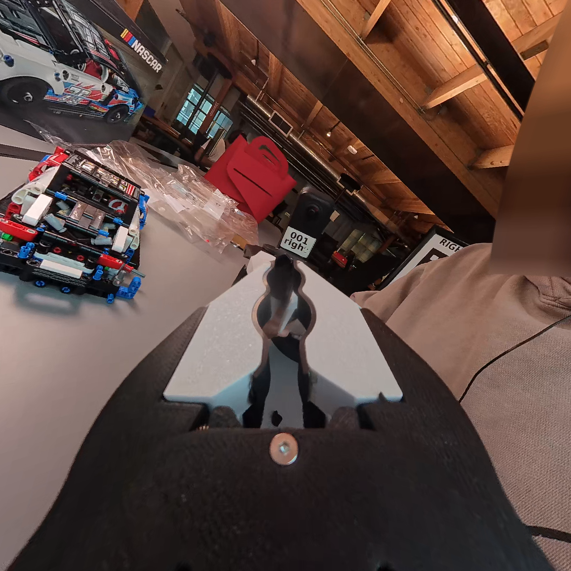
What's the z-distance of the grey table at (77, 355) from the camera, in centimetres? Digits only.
17.0
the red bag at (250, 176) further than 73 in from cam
Nope
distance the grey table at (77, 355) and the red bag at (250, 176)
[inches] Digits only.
37.0
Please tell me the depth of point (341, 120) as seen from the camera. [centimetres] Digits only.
394.2
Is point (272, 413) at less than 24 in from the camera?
Yep
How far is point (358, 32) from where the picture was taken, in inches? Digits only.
123.1
